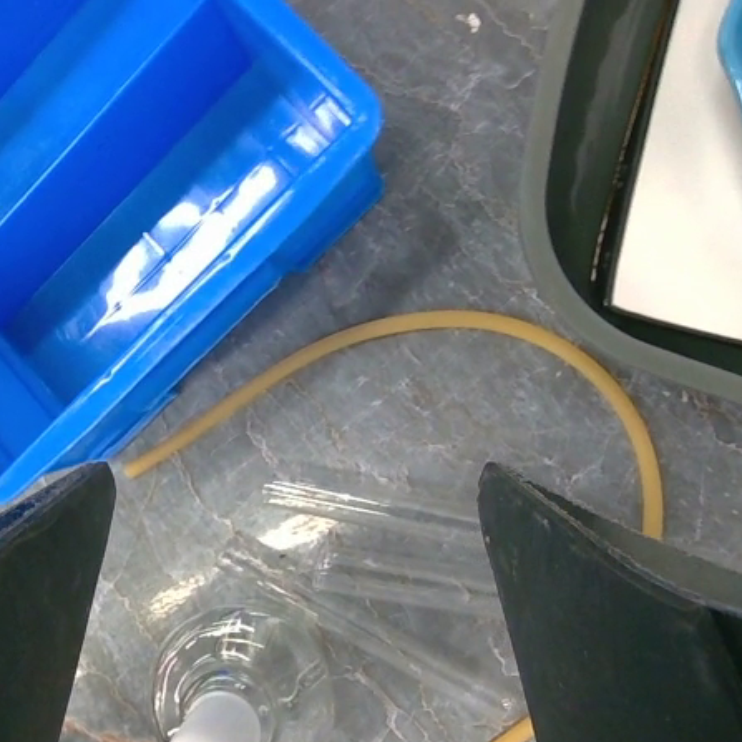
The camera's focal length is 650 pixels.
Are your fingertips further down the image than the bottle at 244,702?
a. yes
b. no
b
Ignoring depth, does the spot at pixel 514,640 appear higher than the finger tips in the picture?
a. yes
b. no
b
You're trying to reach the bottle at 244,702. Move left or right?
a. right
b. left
b
